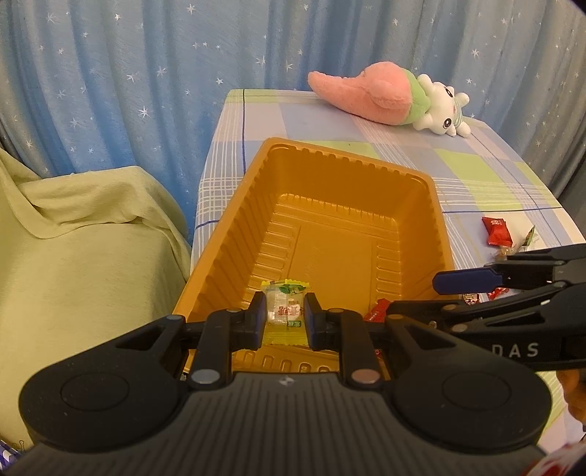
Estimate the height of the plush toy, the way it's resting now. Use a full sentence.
As it sits, the plush toy is 117 millimetres tall.

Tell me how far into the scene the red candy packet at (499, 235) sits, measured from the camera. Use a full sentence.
From where the picture was taken, the red candy packet at (499, 235) is about 312 millimetres away.

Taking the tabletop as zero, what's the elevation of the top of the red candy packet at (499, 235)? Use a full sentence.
Measured up from the tabletop, the highest point of the red candy packet at (499, 235) is at 23 millimetres.

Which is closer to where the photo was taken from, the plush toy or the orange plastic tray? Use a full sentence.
Of the plush toy and the orange plastic tray, the one in front from the camera's view is the orange plastic tray.

